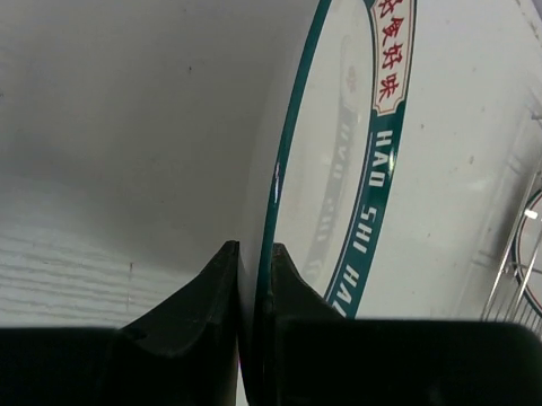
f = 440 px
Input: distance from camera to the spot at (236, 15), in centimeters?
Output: 19.8 centimeters.
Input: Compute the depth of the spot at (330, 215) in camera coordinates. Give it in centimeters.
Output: 25.8 centimeters.
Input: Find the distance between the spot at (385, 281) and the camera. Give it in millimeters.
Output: 350 millimeters.
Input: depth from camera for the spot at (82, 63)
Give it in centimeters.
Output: 16.3 centimeters.
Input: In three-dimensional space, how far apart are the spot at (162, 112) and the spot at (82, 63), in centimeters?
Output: 3.6 centimeters.
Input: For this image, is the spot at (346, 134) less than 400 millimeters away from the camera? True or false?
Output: True.
